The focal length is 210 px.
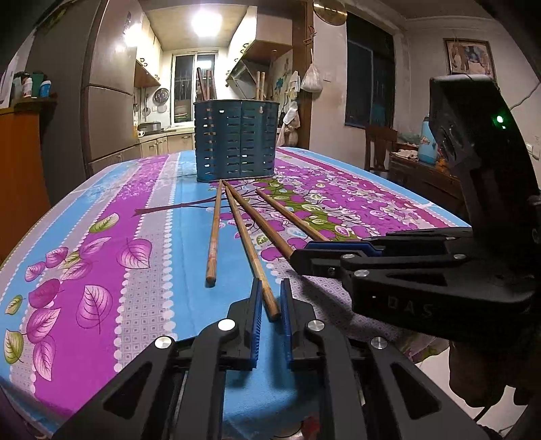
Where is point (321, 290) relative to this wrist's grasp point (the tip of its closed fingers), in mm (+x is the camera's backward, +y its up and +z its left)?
(-6, -7, -36)

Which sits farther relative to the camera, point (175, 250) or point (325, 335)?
point (175, 250)

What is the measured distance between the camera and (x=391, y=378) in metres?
0.04

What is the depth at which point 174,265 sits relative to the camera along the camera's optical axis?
0.15 metres

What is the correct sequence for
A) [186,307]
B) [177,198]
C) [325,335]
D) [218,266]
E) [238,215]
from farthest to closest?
[177,198], [238,215], [218,266], [186,307], [325,335]

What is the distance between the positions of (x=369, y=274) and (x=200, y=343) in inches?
2.89

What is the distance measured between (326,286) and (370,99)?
2273 mm

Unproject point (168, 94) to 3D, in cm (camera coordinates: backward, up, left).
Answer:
(-260.9, 225.5, 166.8)

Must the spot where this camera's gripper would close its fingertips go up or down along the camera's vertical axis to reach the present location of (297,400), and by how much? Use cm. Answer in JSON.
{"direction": "down", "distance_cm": 4.3}

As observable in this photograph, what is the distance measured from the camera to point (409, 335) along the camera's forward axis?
3.83 inches

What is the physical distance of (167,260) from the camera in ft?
0.51

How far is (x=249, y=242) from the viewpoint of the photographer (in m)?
0.18

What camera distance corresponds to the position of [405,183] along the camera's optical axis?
102.1cm

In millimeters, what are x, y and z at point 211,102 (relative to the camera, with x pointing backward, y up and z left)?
(-275, 201, 92)

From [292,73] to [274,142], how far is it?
1.75m

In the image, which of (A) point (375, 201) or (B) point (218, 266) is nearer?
(B) point (218, 266)

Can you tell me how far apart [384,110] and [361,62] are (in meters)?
0.63

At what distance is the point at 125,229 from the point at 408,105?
8.967 ft

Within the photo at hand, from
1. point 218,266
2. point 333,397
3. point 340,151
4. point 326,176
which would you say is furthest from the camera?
point 340,151

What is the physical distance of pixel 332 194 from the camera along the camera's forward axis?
0.31 m

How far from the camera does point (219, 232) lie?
0.653ft

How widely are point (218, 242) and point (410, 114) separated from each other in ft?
8.77

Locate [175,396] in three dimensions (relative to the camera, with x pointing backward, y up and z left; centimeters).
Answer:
(-4.9, -5.7, 3.2)

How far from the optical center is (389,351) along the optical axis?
57mm

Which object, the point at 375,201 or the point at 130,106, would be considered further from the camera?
the point at 130,106

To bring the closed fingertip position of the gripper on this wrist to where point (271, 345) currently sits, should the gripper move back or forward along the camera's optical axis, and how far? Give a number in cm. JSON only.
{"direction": "back", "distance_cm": 3.1}

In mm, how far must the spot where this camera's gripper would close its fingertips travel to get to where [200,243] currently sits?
83
